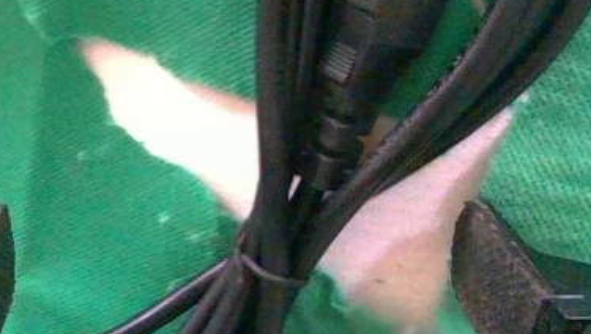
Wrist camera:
please estimate depth for the spot at <156, 89>
0.18 metres.

Work out how far the spot at <156, 89> is from the spot at <535, 147>.
0.09 metres.

How much depth separates the spot at <367, 100> from the spot at <133, 161>?
0.04 metres.

how far apart the spot at <349, 29> and the spot at <196, 103>
0.05 metres.

What's the camera depth reading for the spot at <349, 29>?
0.14 metres.

what's the real distance the spot at <133, 161> to the spot at <367, 100>
0.07 metres.

What's the range from the camera to the spot at <535, 147>?
0.16 metres.

